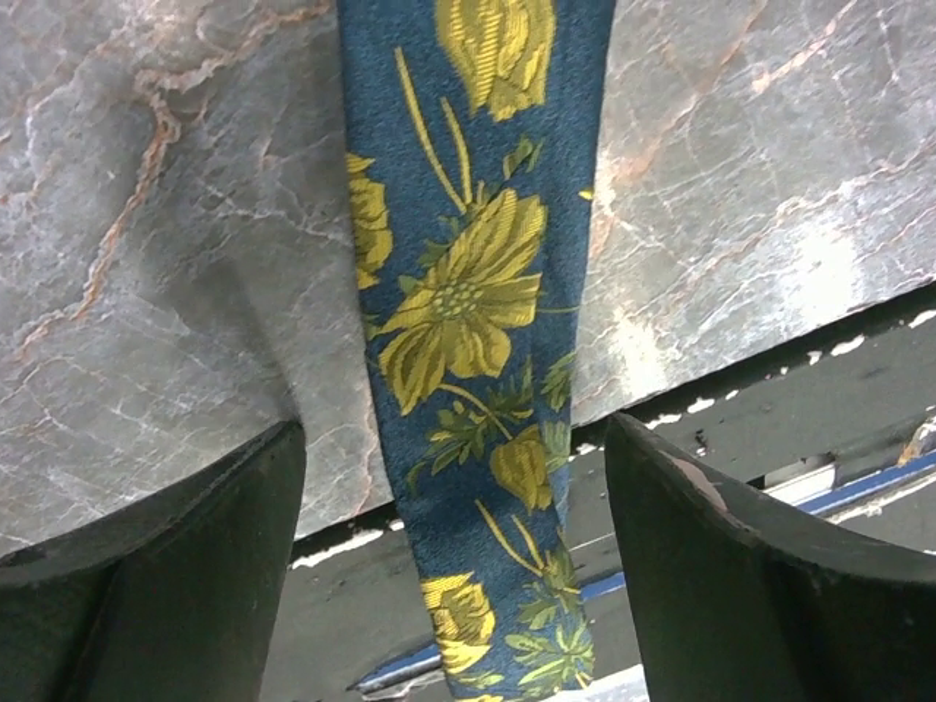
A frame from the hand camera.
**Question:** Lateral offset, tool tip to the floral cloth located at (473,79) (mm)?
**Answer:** right 4

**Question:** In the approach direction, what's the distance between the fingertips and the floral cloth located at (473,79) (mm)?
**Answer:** 12

